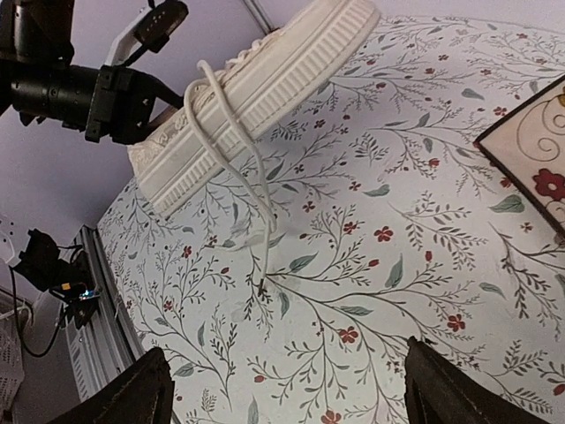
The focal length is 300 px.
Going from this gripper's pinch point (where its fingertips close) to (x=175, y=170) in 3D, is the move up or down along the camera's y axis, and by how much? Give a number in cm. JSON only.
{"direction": "up", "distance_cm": 8.4}

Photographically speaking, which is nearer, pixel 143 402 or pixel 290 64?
pixel 143 402

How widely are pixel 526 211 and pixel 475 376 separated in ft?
0.473

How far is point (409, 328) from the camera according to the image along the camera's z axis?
209 millimetres

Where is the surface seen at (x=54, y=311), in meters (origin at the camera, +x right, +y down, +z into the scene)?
(-0.511, 0.225, 0.510)

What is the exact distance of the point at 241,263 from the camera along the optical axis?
329mm

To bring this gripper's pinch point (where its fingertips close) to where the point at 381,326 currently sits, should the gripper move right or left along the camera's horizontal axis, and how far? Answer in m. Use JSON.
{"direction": "right", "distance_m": 0.077}

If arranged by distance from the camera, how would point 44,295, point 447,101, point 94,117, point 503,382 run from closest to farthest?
point 503,382
point 94,117
point 447,101
point 44,295

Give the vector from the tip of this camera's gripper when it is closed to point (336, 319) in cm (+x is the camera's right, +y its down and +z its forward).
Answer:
(4.4, 4.1, 15.0)

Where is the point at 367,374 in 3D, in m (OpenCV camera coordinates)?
(0.065, 0.127, 0.205)

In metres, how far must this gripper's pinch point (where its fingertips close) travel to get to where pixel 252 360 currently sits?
0.189

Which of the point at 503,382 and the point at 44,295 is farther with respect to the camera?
the point at 44,295

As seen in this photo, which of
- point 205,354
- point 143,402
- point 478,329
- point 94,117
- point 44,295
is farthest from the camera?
point 44,295

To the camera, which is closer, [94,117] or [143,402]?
[143,402]

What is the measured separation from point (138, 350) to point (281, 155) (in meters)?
0.323

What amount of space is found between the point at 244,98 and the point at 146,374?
0.171 metres

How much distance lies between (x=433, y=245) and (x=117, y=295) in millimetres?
443

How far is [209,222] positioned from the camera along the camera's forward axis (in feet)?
1.301

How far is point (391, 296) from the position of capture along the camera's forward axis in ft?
0.758

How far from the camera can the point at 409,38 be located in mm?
417

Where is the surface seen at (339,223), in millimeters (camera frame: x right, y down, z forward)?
(56, 13, 297)

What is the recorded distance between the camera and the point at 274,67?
0.593 ft

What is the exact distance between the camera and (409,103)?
13.33 inches

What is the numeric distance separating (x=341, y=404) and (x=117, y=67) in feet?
1.055

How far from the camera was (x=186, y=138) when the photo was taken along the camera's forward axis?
0.682 ft

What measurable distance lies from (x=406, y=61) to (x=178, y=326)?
0.477 metres

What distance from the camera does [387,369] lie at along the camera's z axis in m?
0.199
